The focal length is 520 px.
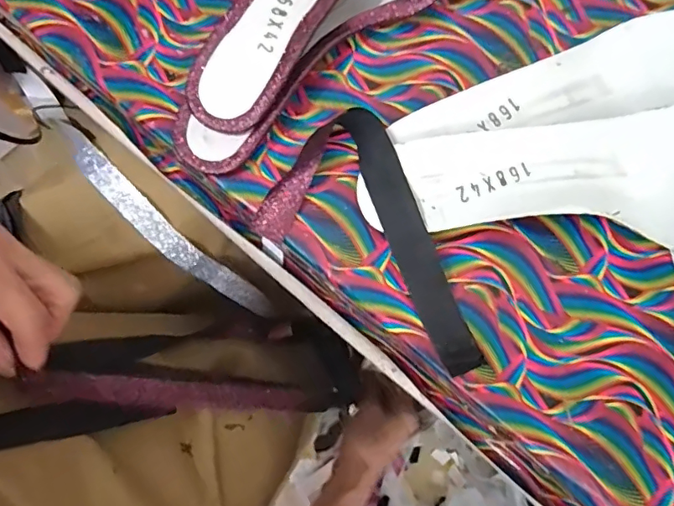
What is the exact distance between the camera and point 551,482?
34.9cm

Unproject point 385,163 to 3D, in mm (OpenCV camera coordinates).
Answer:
(28, -52, 299)

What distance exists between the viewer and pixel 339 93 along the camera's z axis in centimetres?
33.4

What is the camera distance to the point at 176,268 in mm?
439

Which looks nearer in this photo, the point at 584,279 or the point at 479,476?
the point at 584,279

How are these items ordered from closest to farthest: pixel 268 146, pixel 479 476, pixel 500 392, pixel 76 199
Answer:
pixel 500 392, pixel 268 146, pixel 76 199, pixel 479 476

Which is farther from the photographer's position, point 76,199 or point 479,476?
point 479,476

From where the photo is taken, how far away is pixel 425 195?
0.293m

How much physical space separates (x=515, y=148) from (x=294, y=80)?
13.6 centimetres

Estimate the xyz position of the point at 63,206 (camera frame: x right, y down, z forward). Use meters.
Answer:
(-0.214, -0.036, 0.408)

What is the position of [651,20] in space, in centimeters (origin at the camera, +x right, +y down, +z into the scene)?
(18.7, -13.8, 30.4)

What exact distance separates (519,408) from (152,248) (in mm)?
292

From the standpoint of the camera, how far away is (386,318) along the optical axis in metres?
0.302

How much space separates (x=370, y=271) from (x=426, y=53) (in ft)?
0.488

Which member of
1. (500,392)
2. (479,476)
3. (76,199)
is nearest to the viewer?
(500,392)

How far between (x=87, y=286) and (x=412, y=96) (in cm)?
28.4

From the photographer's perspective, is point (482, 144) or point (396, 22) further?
point (396, 22)

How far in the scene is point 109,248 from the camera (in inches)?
15.79

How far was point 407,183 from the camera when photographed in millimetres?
296

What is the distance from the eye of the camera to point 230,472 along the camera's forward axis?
1.458 ft

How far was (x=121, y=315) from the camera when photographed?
43.0 centimetres

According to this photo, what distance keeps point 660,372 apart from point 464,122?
0.182 m

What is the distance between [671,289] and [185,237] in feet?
1.129
